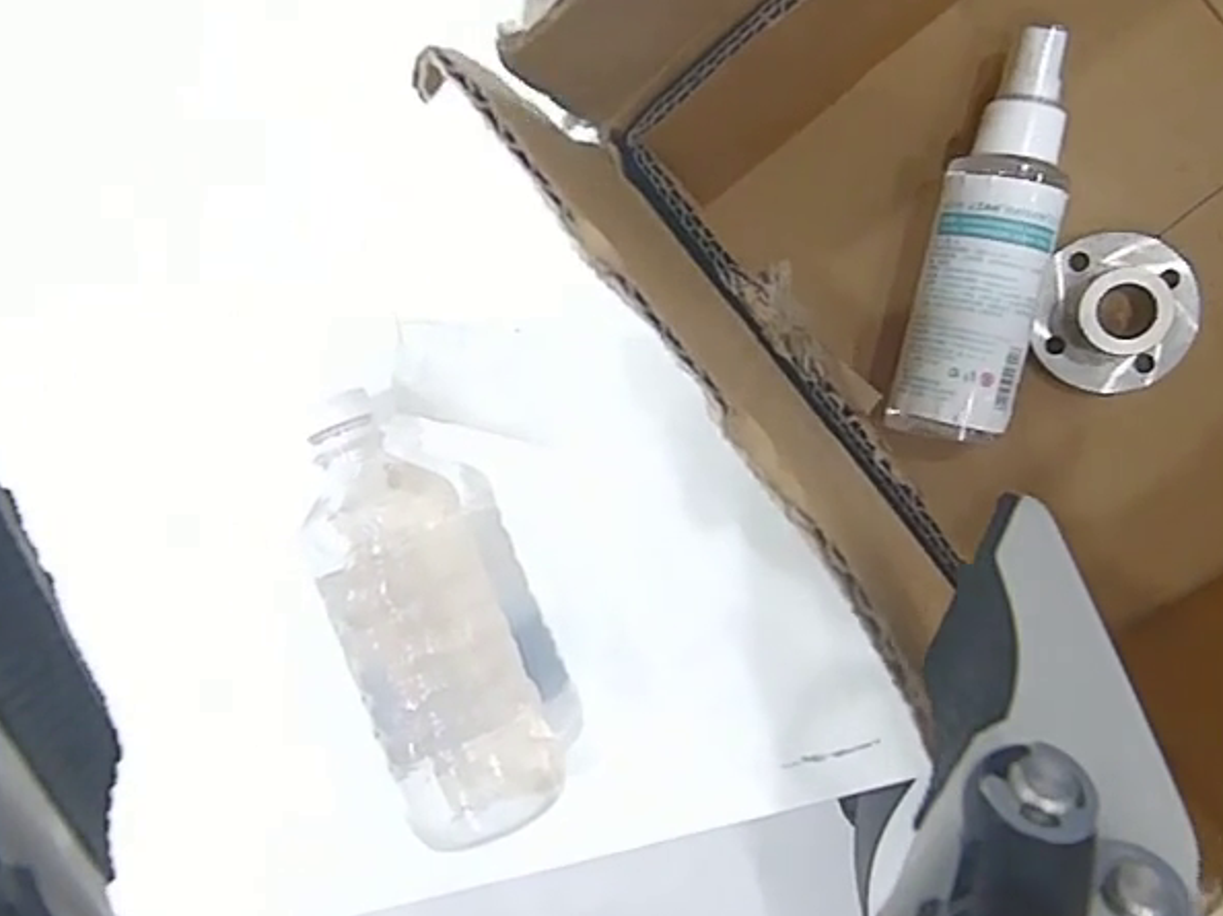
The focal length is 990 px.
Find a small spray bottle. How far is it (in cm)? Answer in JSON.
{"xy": [991, 245], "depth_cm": 31.9}
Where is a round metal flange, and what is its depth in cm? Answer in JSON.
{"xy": [1121, 305], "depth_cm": 33.6}
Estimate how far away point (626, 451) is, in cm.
38.5
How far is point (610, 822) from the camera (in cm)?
40.9
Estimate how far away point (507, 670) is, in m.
0.387
